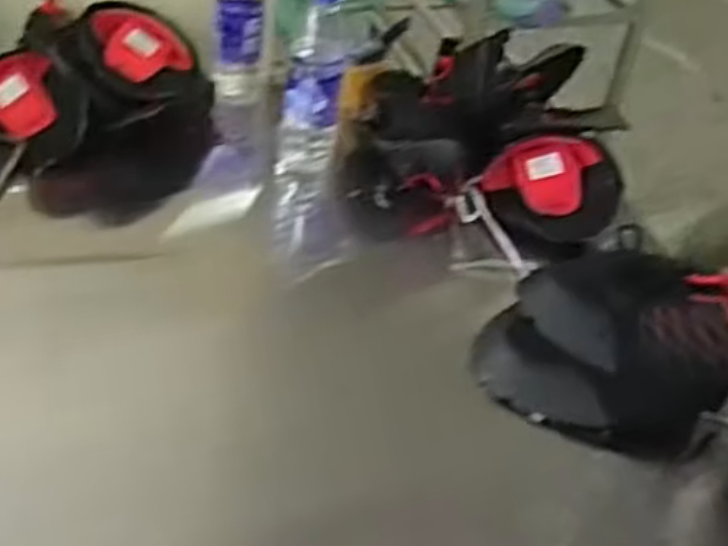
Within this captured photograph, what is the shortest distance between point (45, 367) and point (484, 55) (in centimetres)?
77.8

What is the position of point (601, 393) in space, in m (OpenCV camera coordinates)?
(0.211, 0.107, 0.944)

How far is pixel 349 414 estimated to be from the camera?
1.471 metres

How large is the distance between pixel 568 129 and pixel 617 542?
485 mm

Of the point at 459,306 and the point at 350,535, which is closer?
the point at 459,306

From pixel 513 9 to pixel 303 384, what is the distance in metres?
0.621

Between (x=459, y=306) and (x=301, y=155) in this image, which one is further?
(x=459, y=306)

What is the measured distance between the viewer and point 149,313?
1.463 m

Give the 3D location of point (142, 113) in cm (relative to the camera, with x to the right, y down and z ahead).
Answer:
(-26.3, -18.9, 118.3)

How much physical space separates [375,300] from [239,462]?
0.349 metres

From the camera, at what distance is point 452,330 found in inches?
53.24

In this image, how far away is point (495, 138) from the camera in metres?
1.247

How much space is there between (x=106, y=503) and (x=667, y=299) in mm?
944

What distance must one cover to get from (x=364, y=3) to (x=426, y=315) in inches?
40.90

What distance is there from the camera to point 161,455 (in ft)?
5.042

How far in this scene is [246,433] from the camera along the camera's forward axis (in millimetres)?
1524

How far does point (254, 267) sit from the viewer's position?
1.440 m

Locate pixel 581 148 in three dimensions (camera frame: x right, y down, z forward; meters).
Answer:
(0.251, -0.145, 1.209)

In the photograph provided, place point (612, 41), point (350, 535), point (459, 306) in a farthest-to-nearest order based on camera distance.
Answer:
1. point (612, 41)
2. point (350, 535)
3. point (459, 306)

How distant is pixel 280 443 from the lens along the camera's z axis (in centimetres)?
151.6

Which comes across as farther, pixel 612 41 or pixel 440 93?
pixel 612 41

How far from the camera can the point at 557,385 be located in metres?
0.955

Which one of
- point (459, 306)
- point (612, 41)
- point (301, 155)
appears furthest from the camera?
point (612, 41)
